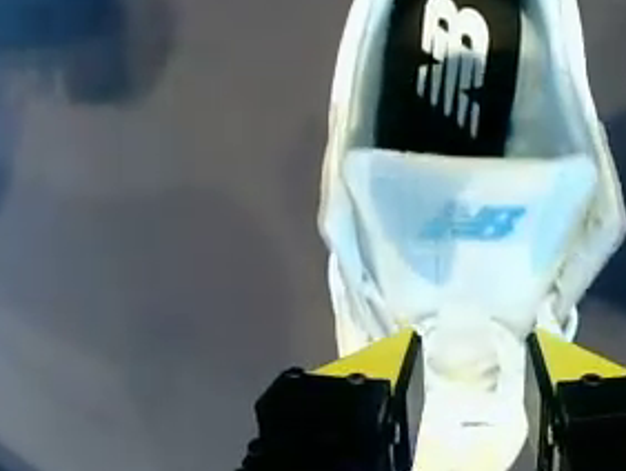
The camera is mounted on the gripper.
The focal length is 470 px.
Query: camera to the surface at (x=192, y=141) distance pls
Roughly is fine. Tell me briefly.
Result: From the viewpoint of this photo, the surface at (x=192, y=141) is 26 cm away.
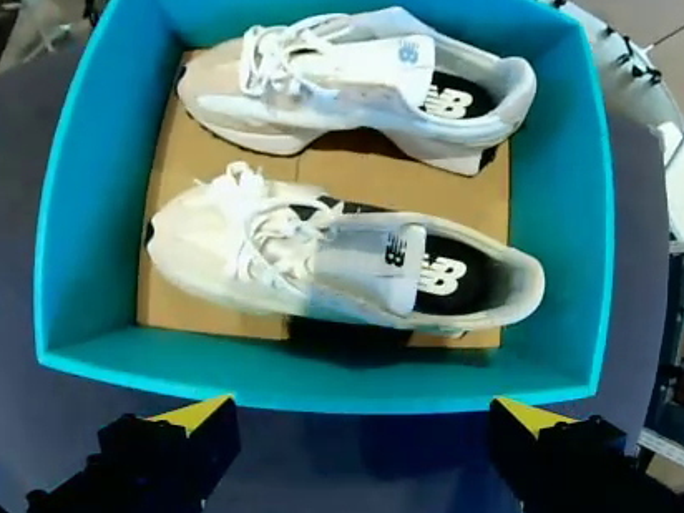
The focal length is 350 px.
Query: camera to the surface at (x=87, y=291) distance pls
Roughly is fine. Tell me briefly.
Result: From the viewpoint of this photo, the surface at (x=87, y=291) is 21 cm away.
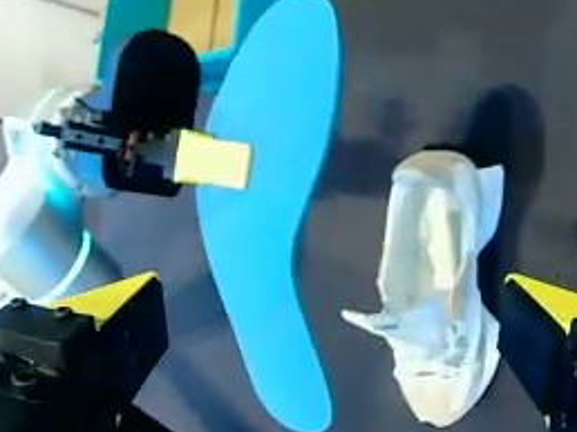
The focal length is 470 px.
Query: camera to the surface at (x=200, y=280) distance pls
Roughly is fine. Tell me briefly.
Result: From the viewpoint of this photo, the surface at (x=200, y=280) is 77 cm away.
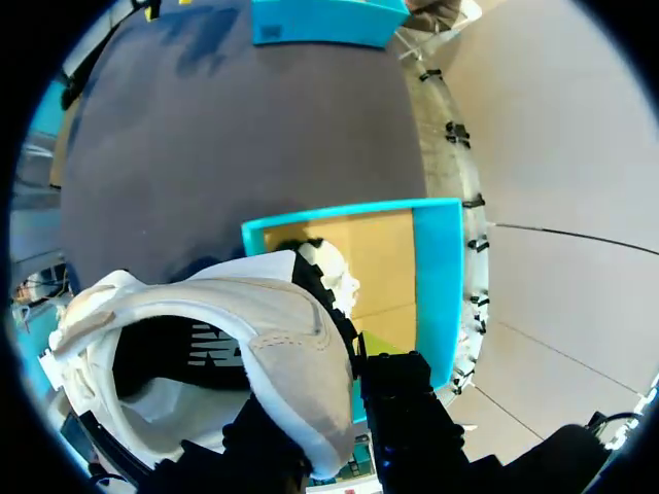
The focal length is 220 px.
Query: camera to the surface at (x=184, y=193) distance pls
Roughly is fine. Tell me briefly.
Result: From the viewpoint of this photo, the surface at (x=184, y=193) is 30 cm away.
